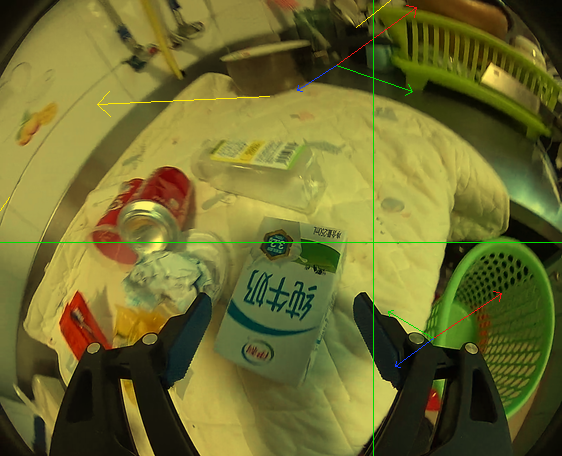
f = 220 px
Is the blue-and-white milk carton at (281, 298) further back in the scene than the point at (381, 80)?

nope

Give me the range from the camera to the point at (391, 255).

6.5 in

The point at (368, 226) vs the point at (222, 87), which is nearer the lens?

the point at (368, 226)

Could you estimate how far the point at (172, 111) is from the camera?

14.6 in

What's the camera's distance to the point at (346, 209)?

7.7 in

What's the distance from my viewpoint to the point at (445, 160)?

7.4 in

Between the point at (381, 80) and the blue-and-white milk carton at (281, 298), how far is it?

18.3 in

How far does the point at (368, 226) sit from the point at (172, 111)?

17.9 in

